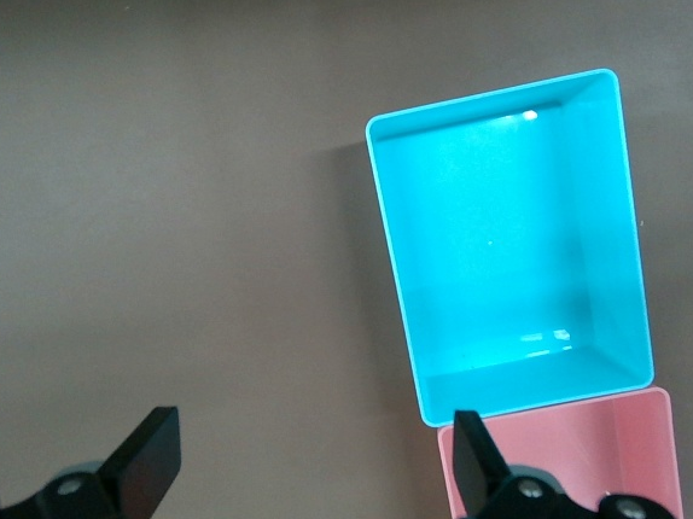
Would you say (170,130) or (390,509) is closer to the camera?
(170,130)

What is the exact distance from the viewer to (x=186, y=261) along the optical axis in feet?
1.826

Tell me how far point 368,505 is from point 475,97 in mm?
503

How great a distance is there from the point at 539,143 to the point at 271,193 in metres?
0.314

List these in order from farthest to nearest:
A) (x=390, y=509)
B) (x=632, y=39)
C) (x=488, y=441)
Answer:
(x=390, y=509)
(x=632, y=39)
(x=488, y=441)

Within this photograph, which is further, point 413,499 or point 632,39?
point 413,499

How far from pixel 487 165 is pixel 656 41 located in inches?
9.00

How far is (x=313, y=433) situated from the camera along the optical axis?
0.586 meters

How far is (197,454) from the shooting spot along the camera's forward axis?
23.35 inches

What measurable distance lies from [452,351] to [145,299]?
1.235 feet

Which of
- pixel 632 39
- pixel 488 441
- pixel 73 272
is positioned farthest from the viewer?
pixel 73 272

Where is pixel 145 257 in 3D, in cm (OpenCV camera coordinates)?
(-23.9, -0.2, 55.7)

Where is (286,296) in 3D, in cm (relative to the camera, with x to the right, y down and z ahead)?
(-7.1, 4.4, 56.0)

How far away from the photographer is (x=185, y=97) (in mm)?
529

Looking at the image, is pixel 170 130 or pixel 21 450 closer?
pixel 170 130

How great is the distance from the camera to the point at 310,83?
0.523 meters

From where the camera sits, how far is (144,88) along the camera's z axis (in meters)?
0.528

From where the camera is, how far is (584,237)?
53.4 centimetres

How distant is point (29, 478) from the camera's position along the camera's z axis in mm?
603

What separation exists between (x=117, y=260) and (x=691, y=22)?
0.707m

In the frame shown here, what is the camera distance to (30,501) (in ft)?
0.348

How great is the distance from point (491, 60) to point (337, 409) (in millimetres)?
448

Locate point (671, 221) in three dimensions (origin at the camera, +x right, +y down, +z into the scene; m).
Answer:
(0.380, -0.044, 0.535)
